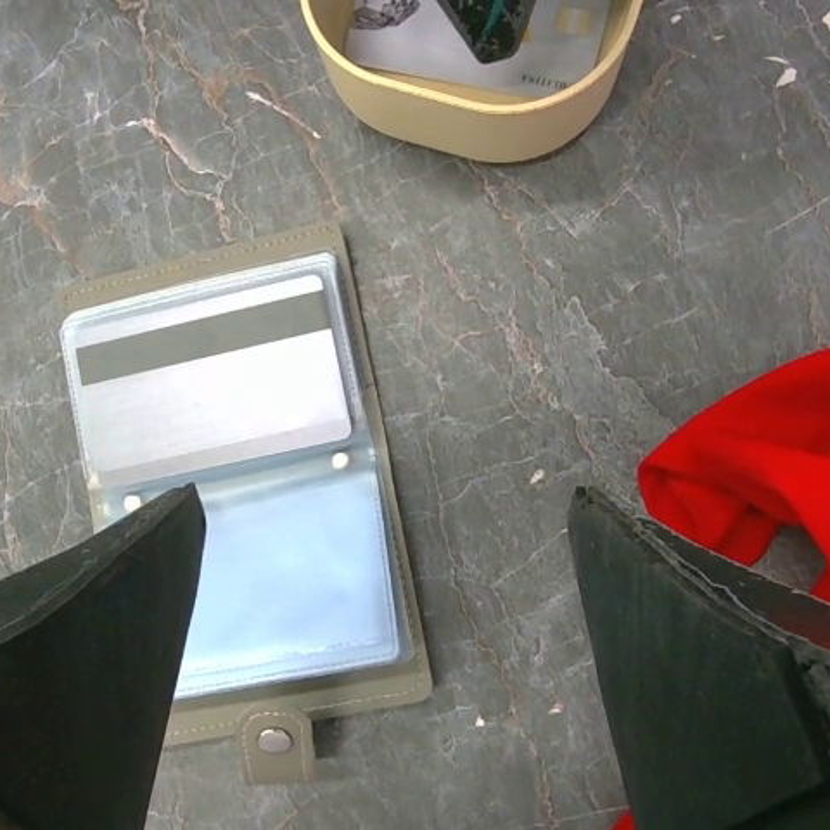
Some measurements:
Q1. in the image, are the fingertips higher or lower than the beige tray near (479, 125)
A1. lower

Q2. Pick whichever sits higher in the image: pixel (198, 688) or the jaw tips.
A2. the jaw tips

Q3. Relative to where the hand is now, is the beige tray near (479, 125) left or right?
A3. right

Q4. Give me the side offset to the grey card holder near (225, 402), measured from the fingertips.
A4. left by 0.052 metres

